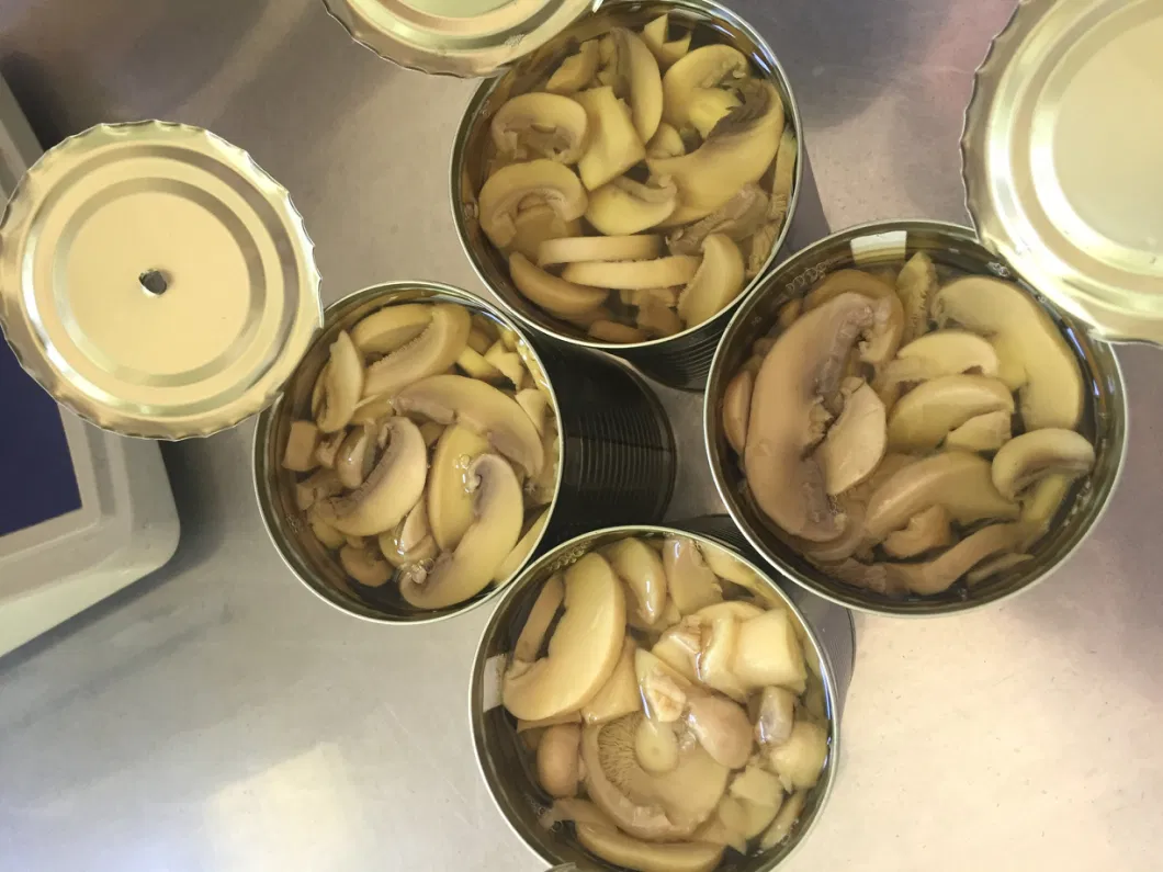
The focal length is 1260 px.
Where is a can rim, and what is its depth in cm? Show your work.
Location: (811, 581)
Edges: (727, 327), (1054, 570)
Size in the image = sqrt((1054 - 727)**2 + (570 - 327)**2) = 407 px
Physical size ~ 9.9 cm
Depth = focal length * physical size / size in the image = 1260 * 9.9 / 407 = 30.6 cm
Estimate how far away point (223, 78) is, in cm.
44.2
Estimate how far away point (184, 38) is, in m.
0.443
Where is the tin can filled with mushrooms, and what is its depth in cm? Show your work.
Location: (445, 453)
Edges: (257, 478), (665, 422)
Size in the image = sqrt((665 - 257)**2 + (478 - 422)**2) = 412 px
Physical size ~ 11.5 cm
Depth = focal length * physical size / size in the image = 1260 * 11.5 / 412 = 35.2 cm
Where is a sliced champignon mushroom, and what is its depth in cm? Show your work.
Location: (794, 412)
Edges: (778, 524), (820, 306)
Size in the image = sqrt((820 - 778)**2 + (524 - 306)**2) = 222 px
Physical size ~ 5.6 cm
Depth = focal length * physical size / size in the image = 1260 * 5.6 / 222 = 31.8 cm
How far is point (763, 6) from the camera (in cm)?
39.7
